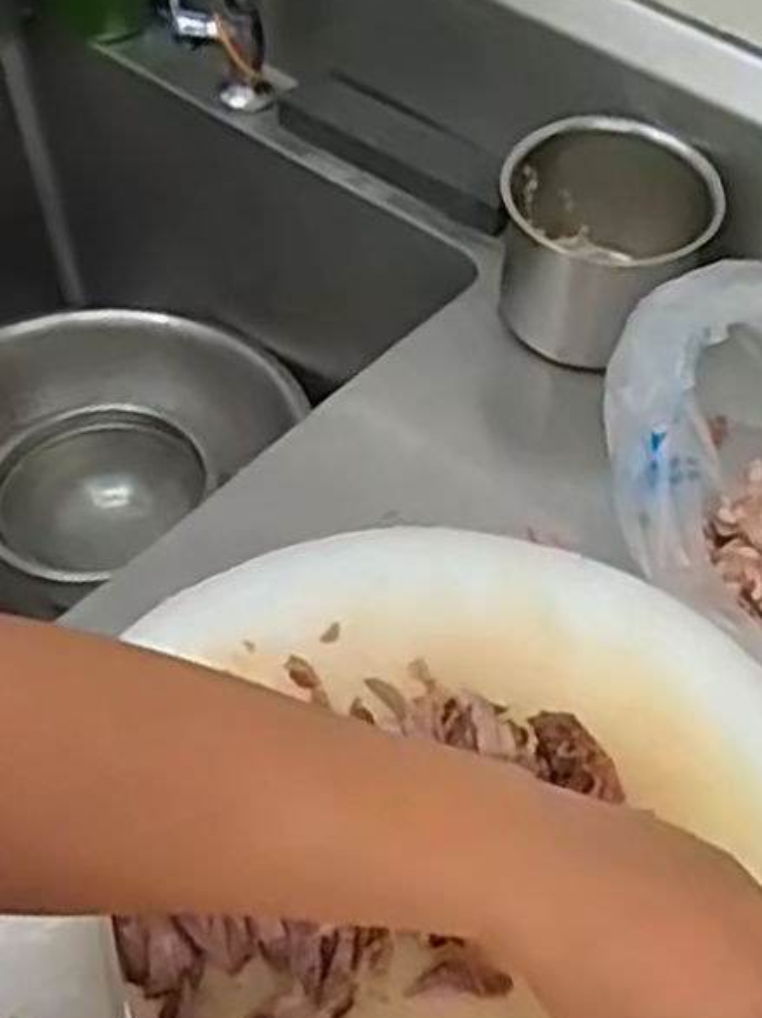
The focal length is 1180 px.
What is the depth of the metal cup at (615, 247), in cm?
76.8
